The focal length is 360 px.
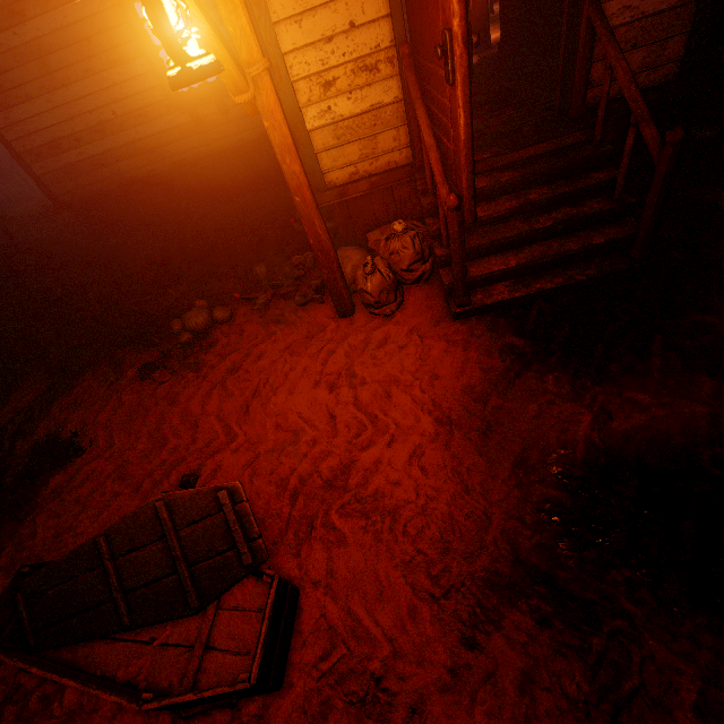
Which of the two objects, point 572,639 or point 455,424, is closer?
point 572,639

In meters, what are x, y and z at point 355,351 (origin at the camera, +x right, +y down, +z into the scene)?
(-0.06, -0.11, 3.67)

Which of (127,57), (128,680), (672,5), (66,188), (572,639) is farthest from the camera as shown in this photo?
(66,188)

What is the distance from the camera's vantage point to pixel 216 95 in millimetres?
6672

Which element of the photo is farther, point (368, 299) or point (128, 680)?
point (368, 299)

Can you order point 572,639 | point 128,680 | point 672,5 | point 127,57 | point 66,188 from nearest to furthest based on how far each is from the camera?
point 572,639 → point 128,680 → point 672,5 → point 127,57 → point 66,188

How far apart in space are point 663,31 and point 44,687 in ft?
23.6

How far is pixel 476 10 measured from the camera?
6957mm

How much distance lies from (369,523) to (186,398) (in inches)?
97.4

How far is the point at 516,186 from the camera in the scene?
12.0 feet

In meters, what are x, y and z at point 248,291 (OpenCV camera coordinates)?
(-1.59, -0.99, 5.07)

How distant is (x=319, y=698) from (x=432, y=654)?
63 centimetres

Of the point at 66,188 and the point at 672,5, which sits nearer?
the point at 672,5

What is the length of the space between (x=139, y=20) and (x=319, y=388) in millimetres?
7229

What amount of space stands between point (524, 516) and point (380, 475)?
37.9 inches

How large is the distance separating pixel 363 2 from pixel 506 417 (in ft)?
12.2

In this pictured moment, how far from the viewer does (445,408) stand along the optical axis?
292cm

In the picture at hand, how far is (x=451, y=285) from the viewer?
11.6 feet

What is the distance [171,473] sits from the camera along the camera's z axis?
315 cm

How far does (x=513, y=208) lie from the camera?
354 cm

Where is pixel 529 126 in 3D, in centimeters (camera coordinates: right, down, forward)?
(180, -252, 387)

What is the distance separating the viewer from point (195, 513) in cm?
215

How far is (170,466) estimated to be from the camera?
129 inches
